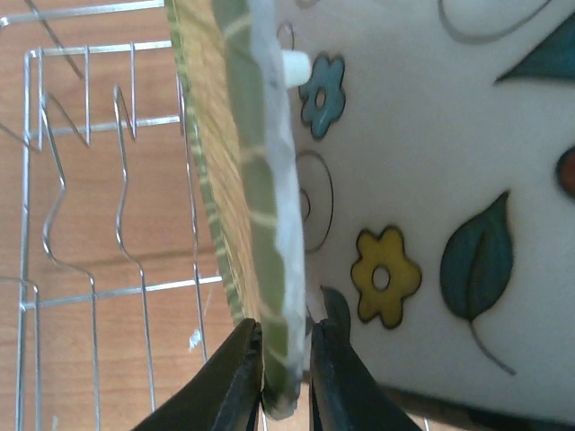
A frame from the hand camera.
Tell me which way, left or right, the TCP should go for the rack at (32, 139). From what I can see, left.
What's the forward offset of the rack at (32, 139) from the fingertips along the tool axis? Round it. Something like 17 cm.
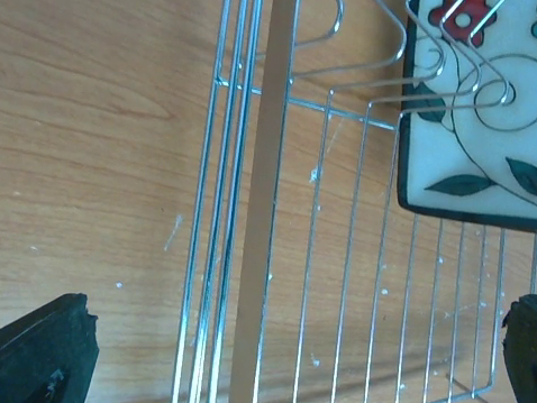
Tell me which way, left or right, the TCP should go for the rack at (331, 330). From what I can see, right.
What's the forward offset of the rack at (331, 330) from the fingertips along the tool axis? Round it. Something like 15 cm.
